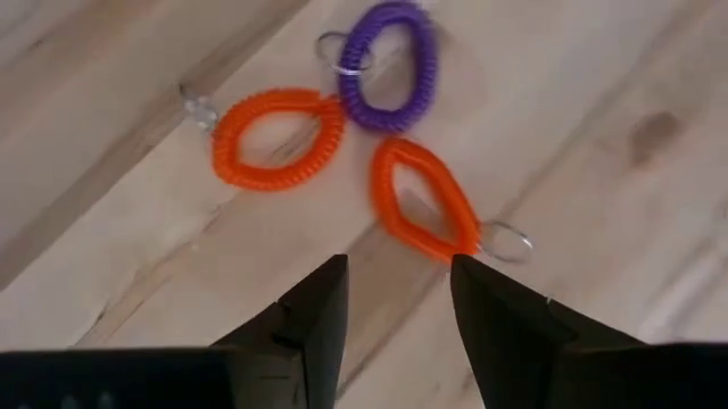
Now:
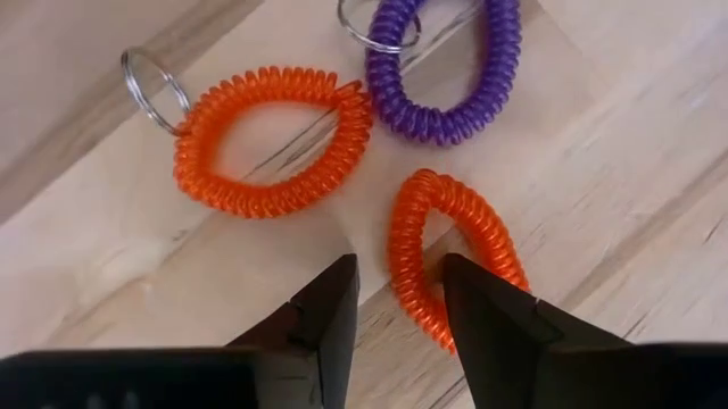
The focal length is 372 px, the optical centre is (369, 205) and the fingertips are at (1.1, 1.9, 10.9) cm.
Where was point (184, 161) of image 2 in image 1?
[219, 156]
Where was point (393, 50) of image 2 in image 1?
[355, 73]
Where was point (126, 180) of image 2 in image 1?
[177, 173]
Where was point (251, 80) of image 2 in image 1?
[260, 97]
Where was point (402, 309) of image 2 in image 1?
[389, 235]
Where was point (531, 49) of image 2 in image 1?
[449, 68]
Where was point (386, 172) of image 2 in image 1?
[356, 153]
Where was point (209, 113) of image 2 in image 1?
[233, 122]
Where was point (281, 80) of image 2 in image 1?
[281, 96]
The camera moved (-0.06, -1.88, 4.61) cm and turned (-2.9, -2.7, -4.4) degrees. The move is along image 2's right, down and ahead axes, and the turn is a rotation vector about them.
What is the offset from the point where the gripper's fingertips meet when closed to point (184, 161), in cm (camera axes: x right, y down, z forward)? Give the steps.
Match in image 1: (219, 156)
Lens distortion: small
Corrected for the turn = (219, 156) rotated by (2.9, 2.7, 4.4) degrees = (243, 127)
Disparity in x = 243 - 184 = 59 px
Pixels from centre = 243 - 369 = -126 px
Depth = (focal length * move right - pixels from centre * move ahead) / disparity = (372 * (-0.06) - (-126) * 4.61) / 59 = (-22.32 - (-580.86)) / 59 = 558.54 / 59 = 9.5 cm
Right of the camera = (x - centre x) * depth / focal length = (184 - 369) * 9.5 / 372 = -4.7 cm
Down from the camera = (y - centre y) * depth / focal length = (161 - 205) * 9.5 / 372 = -1.1 cm
Offset = (right, down, depth) - fingertips = (-4.7, -1.1, 9.5) - (1.1, 1.9, 10.9) = (-5.8, -3.0, -1.4) cm
Between the fingers? no
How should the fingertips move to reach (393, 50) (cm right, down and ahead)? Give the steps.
Match in image 1: (355, 73)
Lens distortion: small
Corrected for the turn = (355, 73) rotated by (2.9, 2.7, 4.4) degrees = (384, 51)
Disparity in x = 384 - 393 = -9 px, too small to triangulate
Depth by eye: about 9.5 cm
Right of the camera = (x - centre x) * depth / focal length = (393 - 369) * 9.5 / 372 = 0.6 cm
Down from the camera = (y - centre y) * depth / focal length = (50 - 205) * 9.5 / 372 = -4.0 cm
Offset = (right, down, depth) - fingertips = (0.6, -4.0, 9.5) - (1.1, 1.9, 10.9) = (-0.5, -5.9, -1.4) cm
Between the fingers? no
